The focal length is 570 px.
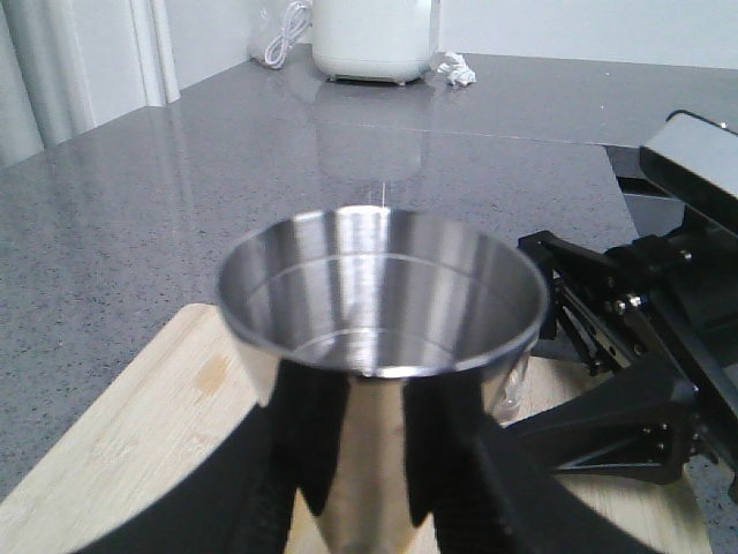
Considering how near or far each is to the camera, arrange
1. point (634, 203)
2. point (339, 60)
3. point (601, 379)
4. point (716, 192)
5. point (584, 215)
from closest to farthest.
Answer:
1. point (716, 192)
2. point (601, 379)
3. point (584, 215)
4. point (634, 203)
5. point (339, 60)

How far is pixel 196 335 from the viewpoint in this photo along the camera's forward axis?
327mm

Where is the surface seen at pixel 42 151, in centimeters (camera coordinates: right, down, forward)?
(-36.6, -11.4, 64.2)

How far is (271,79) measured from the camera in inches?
38.67

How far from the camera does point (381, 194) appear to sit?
559mm

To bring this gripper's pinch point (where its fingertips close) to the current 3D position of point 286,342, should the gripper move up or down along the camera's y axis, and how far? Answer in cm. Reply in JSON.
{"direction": "up", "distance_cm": 1.8}

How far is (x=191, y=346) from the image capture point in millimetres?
319

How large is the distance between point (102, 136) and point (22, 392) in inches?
17.99

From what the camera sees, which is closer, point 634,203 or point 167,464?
point 167,464

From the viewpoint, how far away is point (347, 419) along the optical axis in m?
0.068

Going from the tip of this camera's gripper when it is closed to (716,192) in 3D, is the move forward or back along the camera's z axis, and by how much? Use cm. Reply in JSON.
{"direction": "forward", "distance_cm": 8.7}

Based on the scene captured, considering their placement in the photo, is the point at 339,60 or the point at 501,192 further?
the point at 339,60

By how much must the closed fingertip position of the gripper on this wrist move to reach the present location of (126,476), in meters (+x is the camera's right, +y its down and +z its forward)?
(-0.102, 0.061, 0.126)

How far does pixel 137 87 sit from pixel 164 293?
507mm

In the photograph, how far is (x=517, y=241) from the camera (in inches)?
18.79

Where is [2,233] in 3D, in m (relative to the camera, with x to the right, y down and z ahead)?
(-0.300, -0.016, 0.470)

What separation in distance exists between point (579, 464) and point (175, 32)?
0.848 m

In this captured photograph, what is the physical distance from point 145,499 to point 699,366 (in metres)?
0.223

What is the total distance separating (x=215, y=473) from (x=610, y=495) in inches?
8.44

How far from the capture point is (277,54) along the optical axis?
3.501ft

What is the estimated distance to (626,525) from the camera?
0.227 metres

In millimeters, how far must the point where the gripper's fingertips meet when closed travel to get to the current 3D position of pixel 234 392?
187

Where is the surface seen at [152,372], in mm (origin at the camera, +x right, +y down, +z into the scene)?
(-113, 62, 299)

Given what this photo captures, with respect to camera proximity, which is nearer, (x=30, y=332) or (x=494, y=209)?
(x=30, y=332)

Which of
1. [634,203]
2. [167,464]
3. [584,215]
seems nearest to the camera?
[167,464]

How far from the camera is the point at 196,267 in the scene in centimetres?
42.9

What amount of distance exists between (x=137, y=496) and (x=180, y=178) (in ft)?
1.324
